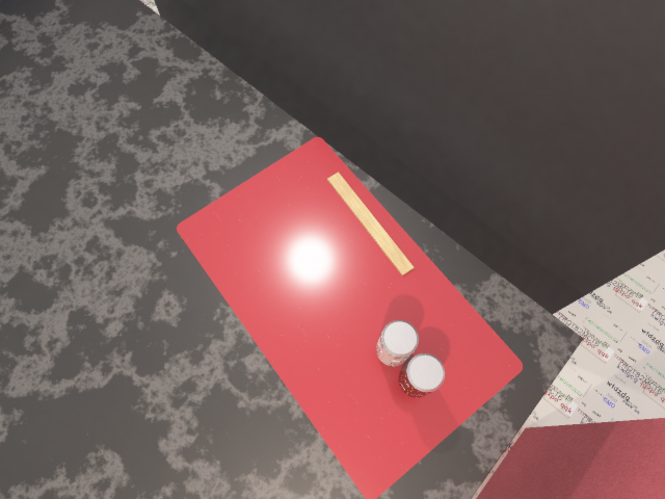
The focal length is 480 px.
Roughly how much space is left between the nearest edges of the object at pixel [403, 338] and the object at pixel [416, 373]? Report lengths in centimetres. 0.7
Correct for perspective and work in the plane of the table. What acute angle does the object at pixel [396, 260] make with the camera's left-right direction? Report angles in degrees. 55
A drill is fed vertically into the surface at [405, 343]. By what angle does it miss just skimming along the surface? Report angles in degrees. 90
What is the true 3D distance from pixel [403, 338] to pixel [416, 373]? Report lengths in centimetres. 6.4
